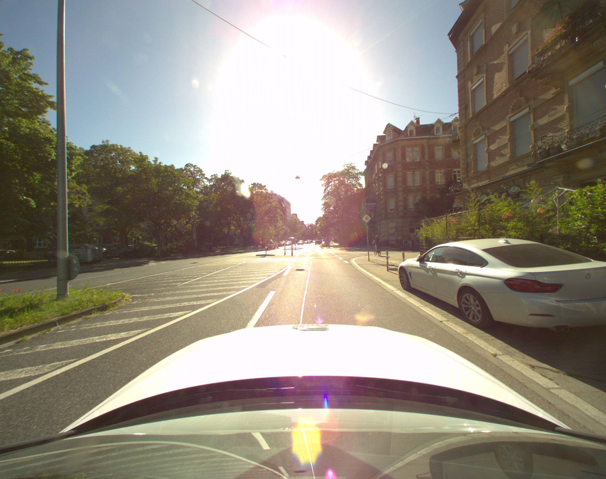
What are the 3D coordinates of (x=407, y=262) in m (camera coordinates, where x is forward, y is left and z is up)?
(6.51, -2.88, -0.69)

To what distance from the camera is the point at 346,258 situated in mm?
17362

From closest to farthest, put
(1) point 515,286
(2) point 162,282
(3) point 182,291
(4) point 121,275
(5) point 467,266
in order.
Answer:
(1) point 515,286
(5) point 467,266
(3) point 182,291
(2) point 162,282
(4) point 121,275

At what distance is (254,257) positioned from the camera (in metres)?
19.6

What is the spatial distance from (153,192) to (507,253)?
29093 millimetres

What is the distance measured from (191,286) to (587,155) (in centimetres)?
1539

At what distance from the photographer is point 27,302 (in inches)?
183

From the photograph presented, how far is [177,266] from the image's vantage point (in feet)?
47.4

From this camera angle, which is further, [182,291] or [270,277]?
[270,277]

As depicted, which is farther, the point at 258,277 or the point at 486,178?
the point at 486,178

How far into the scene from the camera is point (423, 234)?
15.2 meters

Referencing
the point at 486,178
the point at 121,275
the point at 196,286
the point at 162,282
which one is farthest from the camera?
the point at 486,178

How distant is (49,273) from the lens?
1360 cm

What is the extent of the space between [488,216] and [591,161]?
145 inches

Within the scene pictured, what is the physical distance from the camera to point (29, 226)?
15.1 metres

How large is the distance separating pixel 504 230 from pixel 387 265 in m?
5.02

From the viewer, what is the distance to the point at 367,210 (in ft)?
162

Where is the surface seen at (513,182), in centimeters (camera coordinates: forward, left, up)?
(1190, -1084, 289)

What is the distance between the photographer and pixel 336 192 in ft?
172

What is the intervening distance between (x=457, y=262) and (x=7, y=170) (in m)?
24.3

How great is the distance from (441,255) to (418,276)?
0.97 m

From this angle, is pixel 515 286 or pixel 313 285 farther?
pixel 313 285

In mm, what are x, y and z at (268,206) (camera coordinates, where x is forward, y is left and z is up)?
(47263, 7978, 6562)
